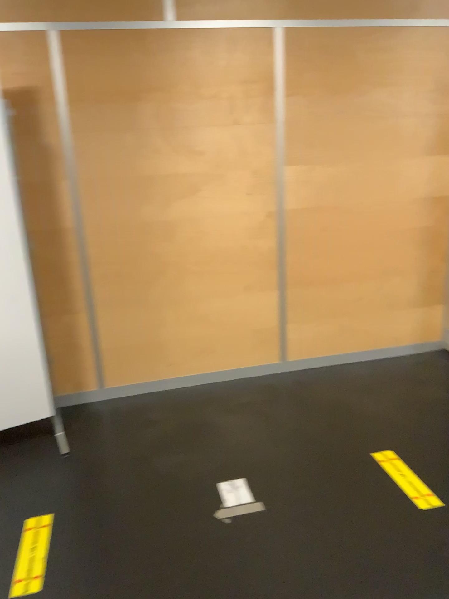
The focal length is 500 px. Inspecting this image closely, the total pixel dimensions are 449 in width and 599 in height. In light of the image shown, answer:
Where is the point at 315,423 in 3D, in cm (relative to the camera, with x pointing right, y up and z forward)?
(50, -70, 269)

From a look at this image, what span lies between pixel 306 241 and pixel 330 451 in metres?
1.28

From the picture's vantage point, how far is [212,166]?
2.84 meters

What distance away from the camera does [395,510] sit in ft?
6.70

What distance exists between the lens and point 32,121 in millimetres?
2510

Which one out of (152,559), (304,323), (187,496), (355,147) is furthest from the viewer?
(304,323)

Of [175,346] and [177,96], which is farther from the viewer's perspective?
[175,346]

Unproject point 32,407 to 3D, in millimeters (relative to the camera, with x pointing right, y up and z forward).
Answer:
(-1004, -601, 2625)

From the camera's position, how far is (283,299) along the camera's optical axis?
10.4 ft

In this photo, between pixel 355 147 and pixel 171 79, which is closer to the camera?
pixel 171 79

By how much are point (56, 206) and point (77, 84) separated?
656 millimetres

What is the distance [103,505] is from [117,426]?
0.65 metres

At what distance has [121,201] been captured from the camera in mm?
2789

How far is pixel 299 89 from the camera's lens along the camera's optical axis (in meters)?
2.83

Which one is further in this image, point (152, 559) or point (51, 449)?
point (51, 449)

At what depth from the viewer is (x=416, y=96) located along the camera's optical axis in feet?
9.59

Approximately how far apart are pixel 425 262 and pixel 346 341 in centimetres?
72

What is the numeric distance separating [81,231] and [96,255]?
6.0 inches

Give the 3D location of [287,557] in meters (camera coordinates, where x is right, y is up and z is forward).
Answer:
(0.23, -0.96, 1.82)

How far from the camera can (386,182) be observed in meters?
3.05

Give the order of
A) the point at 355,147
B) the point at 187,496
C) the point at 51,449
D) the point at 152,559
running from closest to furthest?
the point at 152,559 → the point at 187,496 → the point at 51,449 → the point at 355,147

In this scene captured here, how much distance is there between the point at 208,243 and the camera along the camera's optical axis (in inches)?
116

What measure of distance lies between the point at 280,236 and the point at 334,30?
118cm
